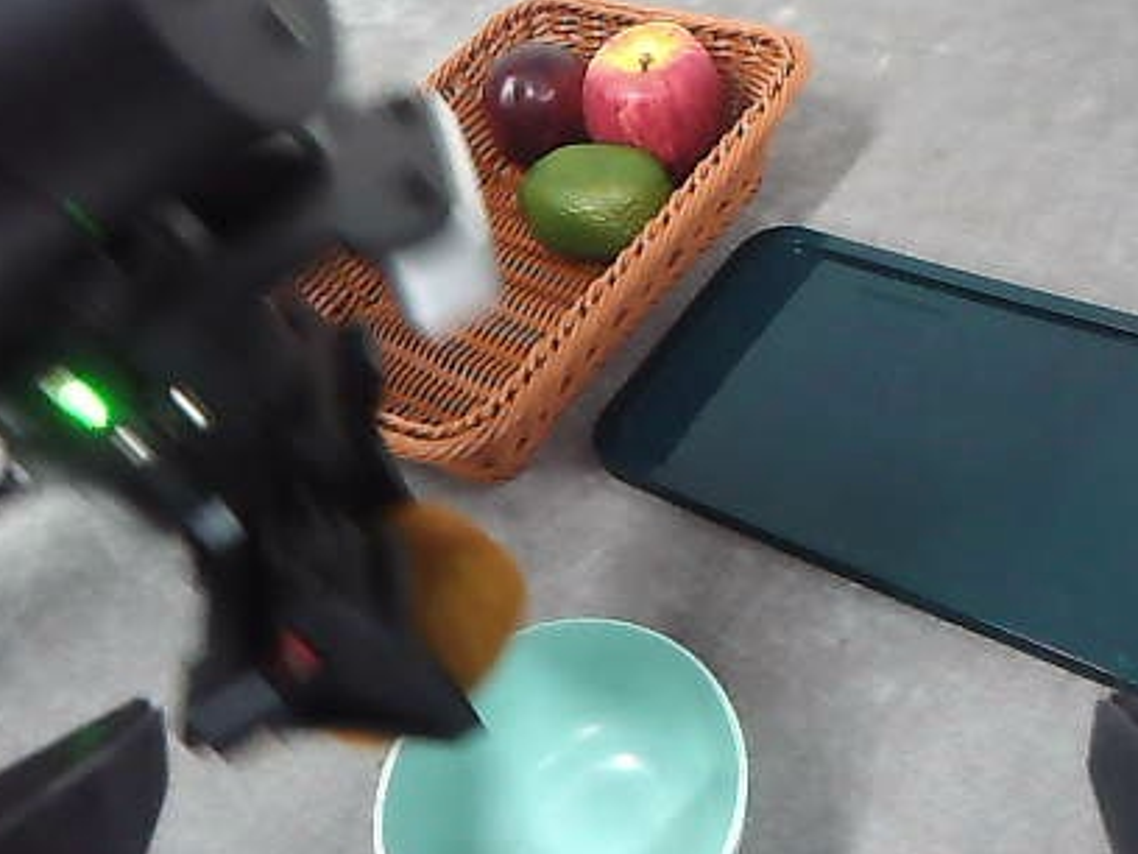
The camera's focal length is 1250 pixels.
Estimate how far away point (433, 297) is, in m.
0.30
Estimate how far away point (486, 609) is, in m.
0.34
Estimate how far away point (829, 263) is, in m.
0.59
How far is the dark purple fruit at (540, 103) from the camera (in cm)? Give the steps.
True span ~ 5.0 cm
Opposite edges: (486, 103), (581, 103)
Span in pixels = 581 - 486 = 95 px
Distance = focal length * true span / span in pixels = 1250 * 5.0 / 95 = 65.8 cm
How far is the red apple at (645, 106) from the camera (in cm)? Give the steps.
True span ~ 6.2 cm
Opposite edges: (611, 141), (704, 48)
Span in pixels = sqrt((704 - 611)**2 + (141 - 48)**2) = 132 px
Distance = focal length * true span / span in pixels = 1250 * 6.2 / 132 = 58.7 cm
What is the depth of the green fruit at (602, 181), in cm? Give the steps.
True span ~ 6.1 cm
Opposite edges: (543, 242), (635, 149)
Span in pixels = sqrt((635 - 543)**2 + (242 - 149)**2) = 131 px
Distance = focal length * true span / span in pixels = 1250 * 6.1 / 131 = 58.2 cm
